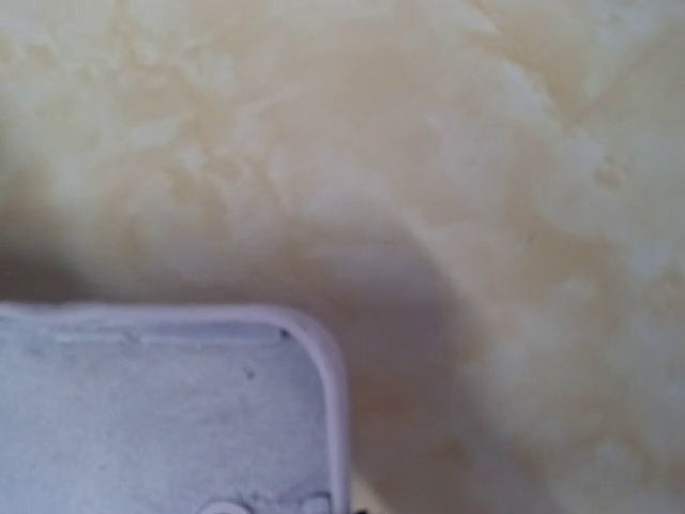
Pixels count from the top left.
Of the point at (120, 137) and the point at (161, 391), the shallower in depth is the point at (161, 391).
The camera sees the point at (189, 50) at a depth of 13.6 cm.
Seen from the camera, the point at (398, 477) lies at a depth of 11.8 cm.
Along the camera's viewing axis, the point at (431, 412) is 11.8 cm out.
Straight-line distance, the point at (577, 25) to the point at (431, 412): 9.8 cm.
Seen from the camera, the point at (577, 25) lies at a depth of 12.0 cm.
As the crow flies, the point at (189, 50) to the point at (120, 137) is 2.9 cm.
